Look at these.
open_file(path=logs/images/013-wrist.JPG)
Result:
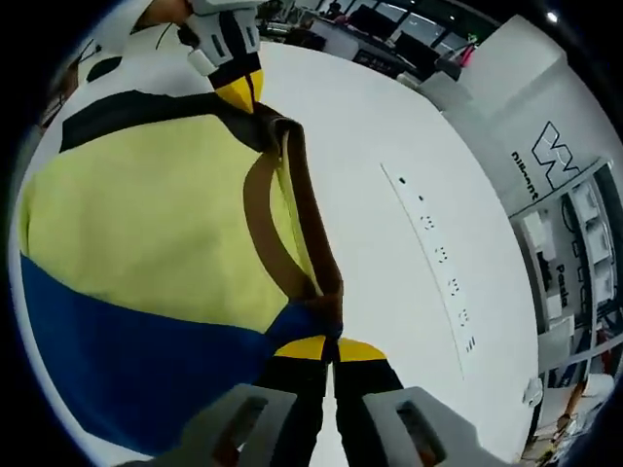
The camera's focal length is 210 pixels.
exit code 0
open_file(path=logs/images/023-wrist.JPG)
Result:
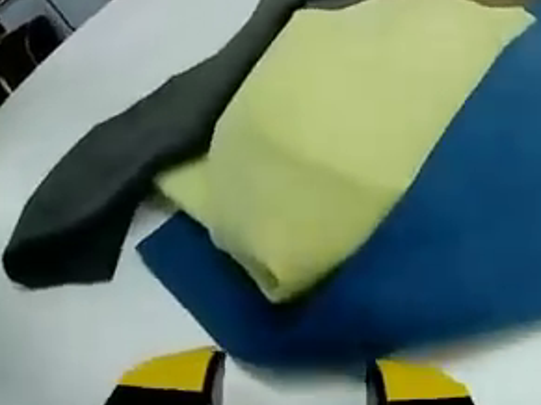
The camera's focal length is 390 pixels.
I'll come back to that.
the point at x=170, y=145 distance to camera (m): 0.19
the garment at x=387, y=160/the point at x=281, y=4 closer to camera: garment at x=387, y=160
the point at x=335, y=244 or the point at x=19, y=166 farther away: point at x=19, y=166
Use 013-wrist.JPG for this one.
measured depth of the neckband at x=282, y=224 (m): 0.14
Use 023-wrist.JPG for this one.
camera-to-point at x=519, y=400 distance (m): 0.10
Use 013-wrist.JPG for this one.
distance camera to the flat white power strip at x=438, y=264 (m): 0.20
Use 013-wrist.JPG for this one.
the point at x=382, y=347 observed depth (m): 0.14
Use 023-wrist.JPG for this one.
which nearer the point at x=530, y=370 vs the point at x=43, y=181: point at x=530, y=370
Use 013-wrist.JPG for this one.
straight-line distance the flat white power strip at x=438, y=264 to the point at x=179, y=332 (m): 0.24
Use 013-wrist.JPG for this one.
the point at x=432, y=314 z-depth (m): 0.17
